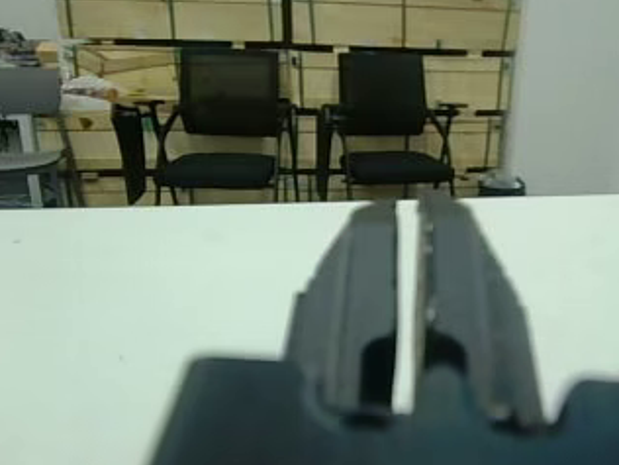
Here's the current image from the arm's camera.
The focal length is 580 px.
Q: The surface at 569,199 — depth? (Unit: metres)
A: 0.64 m
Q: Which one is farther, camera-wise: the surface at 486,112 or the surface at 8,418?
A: the surface at 486,112
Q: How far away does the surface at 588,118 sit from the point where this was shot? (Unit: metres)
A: 2.45 m
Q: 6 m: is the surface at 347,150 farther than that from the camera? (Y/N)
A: N
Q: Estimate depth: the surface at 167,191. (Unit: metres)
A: 2.49 m
